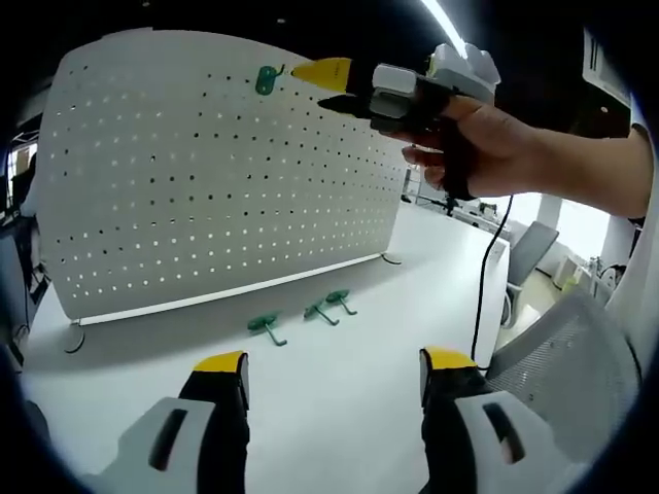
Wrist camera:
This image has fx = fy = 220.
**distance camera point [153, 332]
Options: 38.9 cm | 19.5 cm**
19.5 cm

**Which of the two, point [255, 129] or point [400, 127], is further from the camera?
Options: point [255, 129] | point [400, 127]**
point [255, 129]

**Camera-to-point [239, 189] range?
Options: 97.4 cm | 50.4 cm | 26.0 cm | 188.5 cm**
26.0 cm

